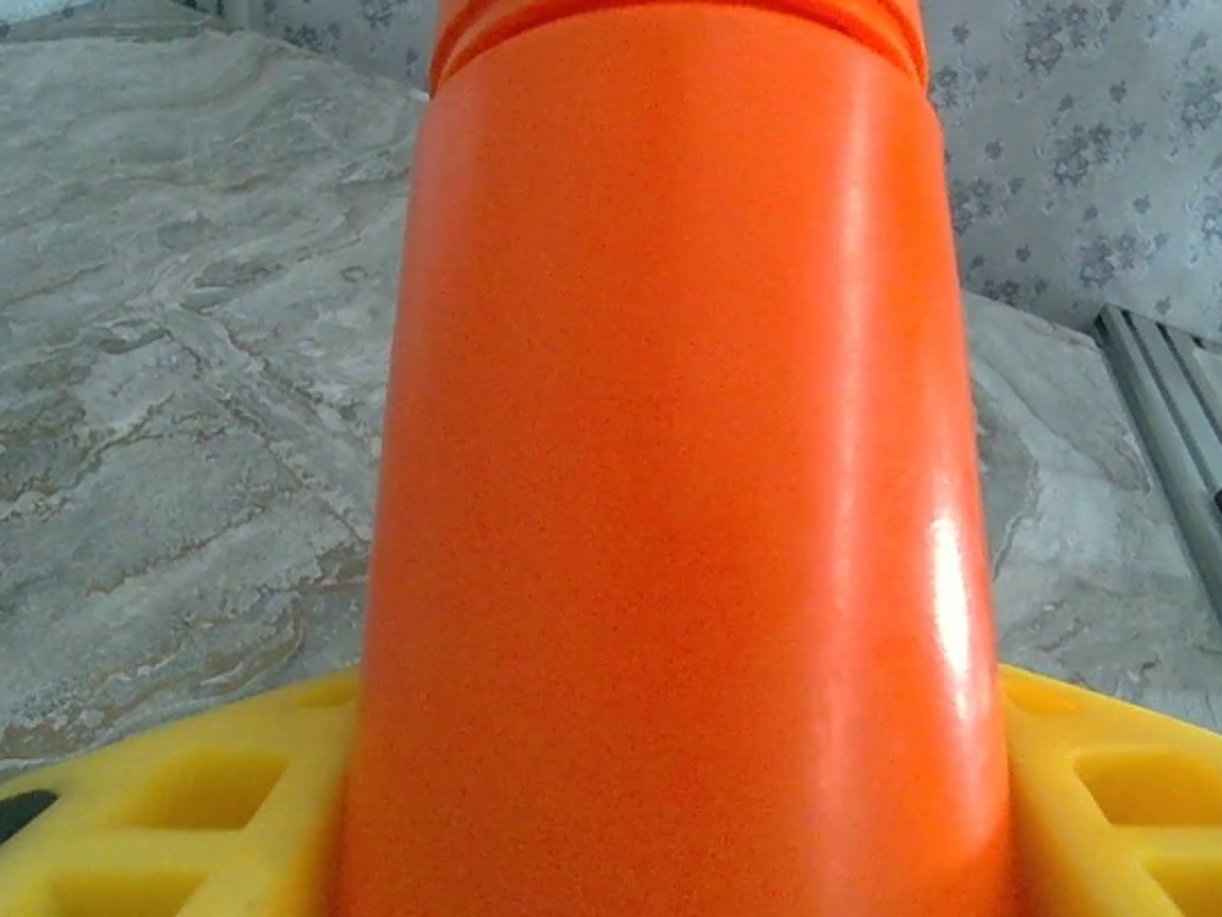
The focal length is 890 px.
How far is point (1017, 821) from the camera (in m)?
0.062
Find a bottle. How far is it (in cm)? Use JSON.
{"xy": [667, 421], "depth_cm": 5.8}
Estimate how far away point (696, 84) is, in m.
0.065
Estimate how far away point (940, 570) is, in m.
0.063
